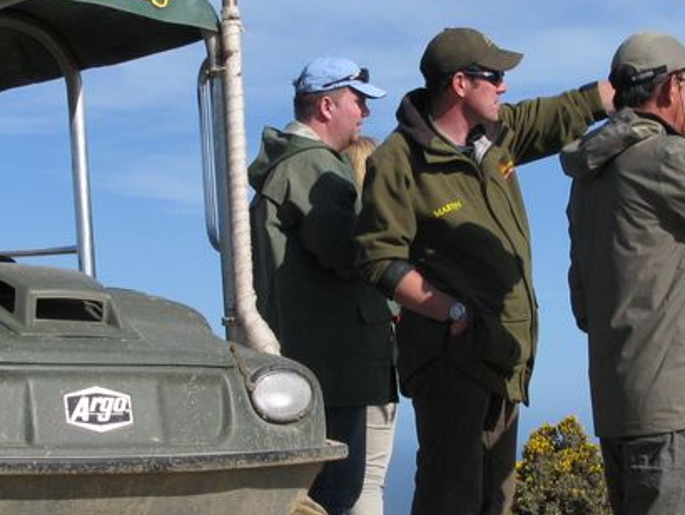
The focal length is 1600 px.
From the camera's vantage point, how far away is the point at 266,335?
5.15m

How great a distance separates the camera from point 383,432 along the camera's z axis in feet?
21.0

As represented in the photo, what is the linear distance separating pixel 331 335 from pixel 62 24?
1.55m

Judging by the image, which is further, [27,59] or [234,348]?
[27,59]

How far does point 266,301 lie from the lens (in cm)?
620

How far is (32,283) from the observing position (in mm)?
4375

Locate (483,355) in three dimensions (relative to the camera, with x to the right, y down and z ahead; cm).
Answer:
(48, 34, 547)

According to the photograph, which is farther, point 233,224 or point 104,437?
point 233,224

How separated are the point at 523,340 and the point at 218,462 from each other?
5.83 ft

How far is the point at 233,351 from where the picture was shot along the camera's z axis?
438 cm

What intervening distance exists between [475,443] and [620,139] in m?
1.23

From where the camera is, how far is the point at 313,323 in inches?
239

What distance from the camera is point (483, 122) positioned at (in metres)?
5.80

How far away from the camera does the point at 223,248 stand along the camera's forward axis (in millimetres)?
5374

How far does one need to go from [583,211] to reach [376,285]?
0.76 m

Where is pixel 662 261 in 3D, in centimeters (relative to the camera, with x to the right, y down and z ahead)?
(99, 1, 488)

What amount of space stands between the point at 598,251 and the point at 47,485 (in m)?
2.01

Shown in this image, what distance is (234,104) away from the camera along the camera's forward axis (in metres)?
5.33

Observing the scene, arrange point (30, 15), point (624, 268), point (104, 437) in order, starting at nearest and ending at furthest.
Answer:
point (104, 437) → point (624, 268) → point (30, 15)

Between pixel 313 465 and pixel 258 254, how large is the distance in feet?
6.70

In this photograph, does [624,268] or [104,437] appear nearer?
[104,437]

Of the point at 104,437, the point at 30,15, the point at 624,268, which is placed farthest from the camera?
the point at 30,15

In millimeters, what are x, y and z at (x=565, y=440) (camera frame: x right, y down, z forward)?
(1320, 1082, 9409)
